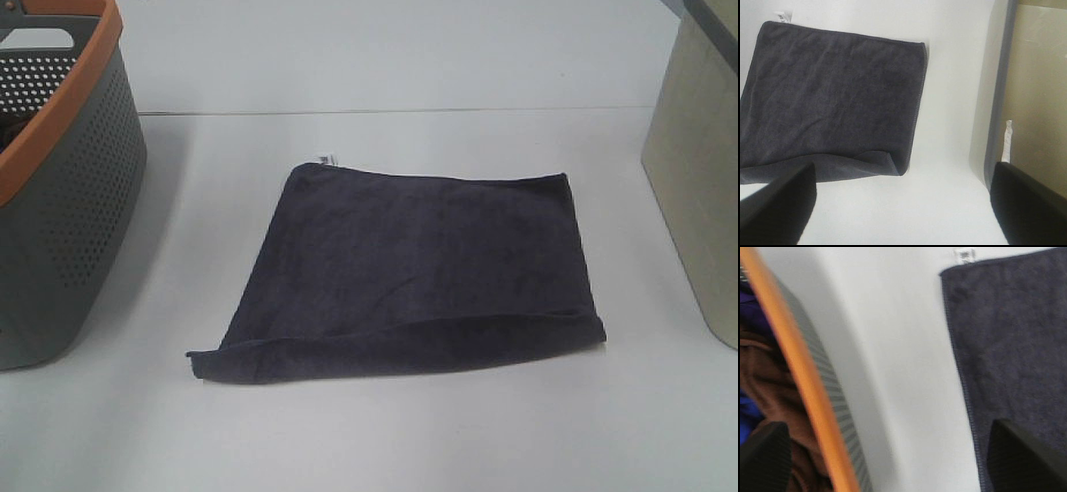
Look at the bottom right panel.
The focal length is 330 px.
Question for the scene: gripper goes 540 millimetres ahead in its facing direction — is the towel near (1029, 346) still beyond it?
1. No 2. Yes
1.
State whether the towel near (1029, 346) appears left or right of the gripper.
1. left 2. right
2.
